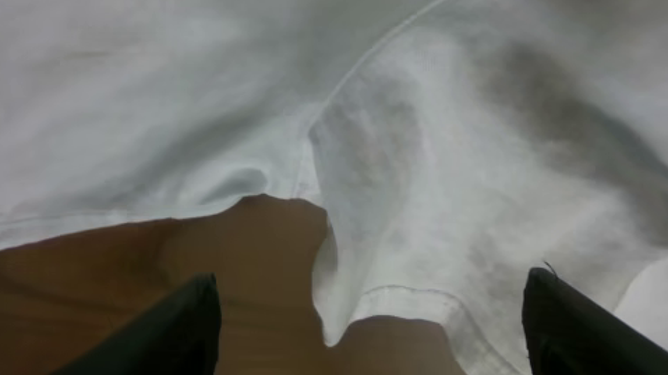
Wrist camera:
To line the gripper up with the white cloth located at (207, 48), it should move 1.8 in left and 1.6 in up.
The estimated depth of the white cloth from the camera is 5.1 in.
